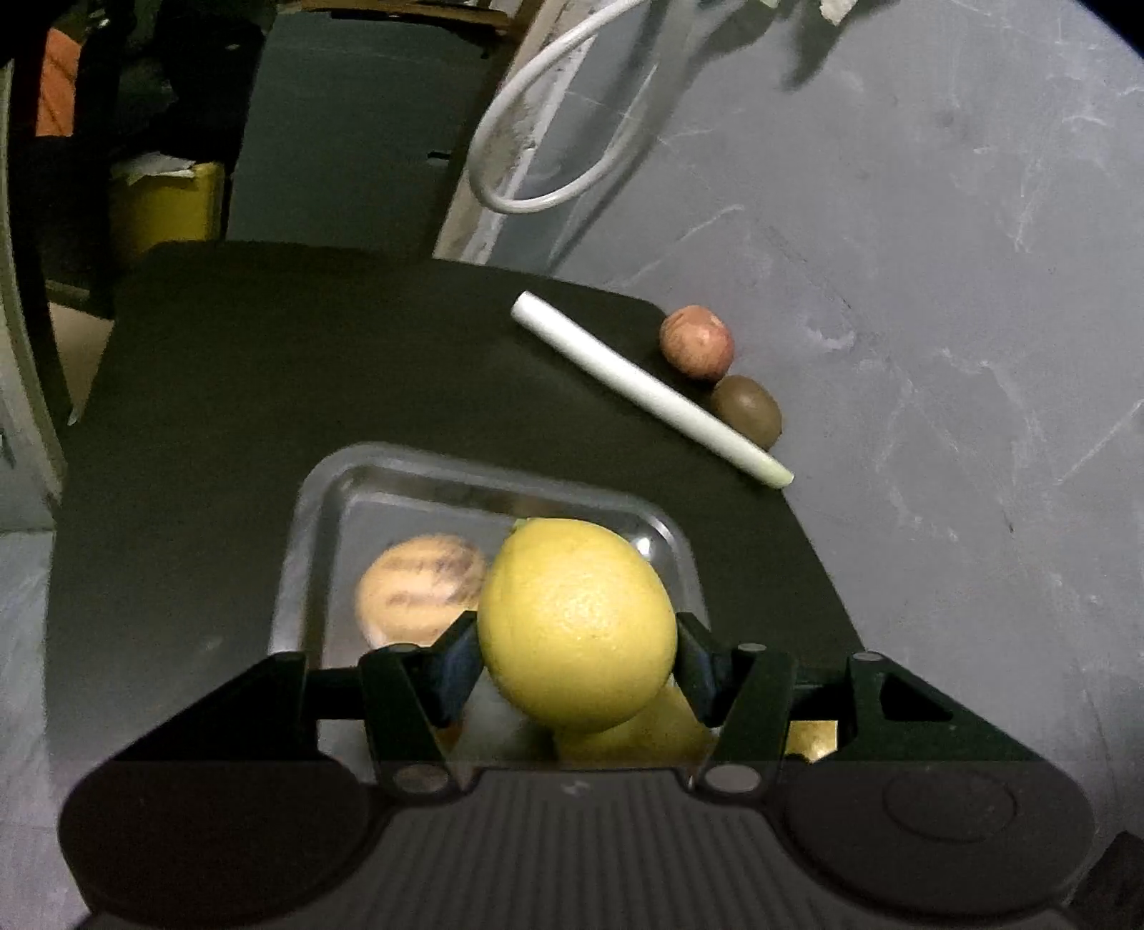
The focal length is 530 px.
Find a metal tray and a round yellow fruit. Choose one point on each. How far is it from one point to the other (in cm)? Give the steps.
Metal tray: at (375, 495), depth ≈ 24.1 cm
Round yellow fruit: at (573, 618), depth ≈ 12.3 cm
Difference across the image ≈ 10.0 cm
Depth difference = 24.1 − 12.3 = 11.8 cm
Total distance = √(difference across the image² + depth difference²) = √(10.0² + 11.8²) = 15.5 cm
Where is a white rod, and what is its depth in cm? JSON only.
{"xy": [534, 315], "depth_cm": 36.1}
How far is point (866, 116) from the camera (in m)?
0.299
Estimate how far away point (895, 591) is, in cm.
33.0
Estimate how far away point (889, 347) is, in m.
0.325
